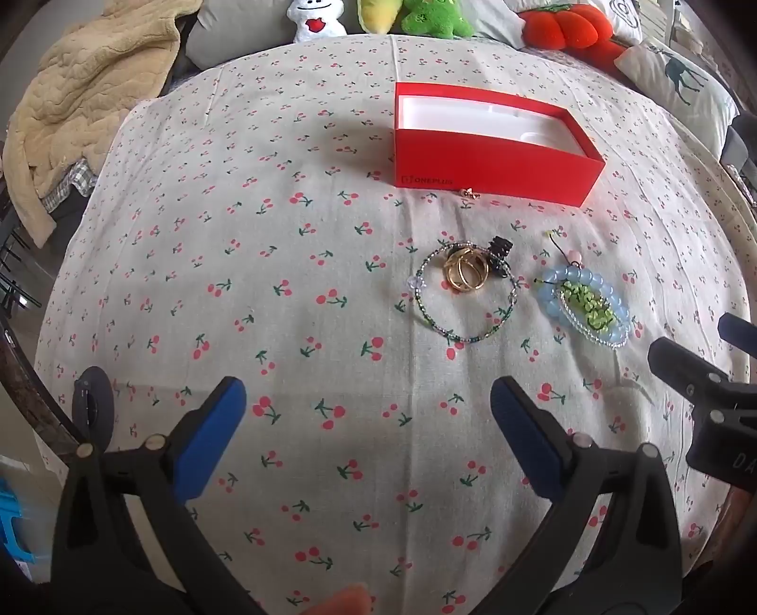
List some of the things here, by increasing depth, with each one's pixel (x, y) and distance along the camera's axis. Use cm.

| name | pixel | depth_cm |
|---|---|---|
| blue bead bracelet | [551, 294] | 16.4 |
| black hair clip | [499, 247] | 16.8 |
| green beaded bracelet | [501, 267] | 17.2 |
| red box | [455, 138] | 17.4 |
| gold ring | [463, 260] | 17.6 |

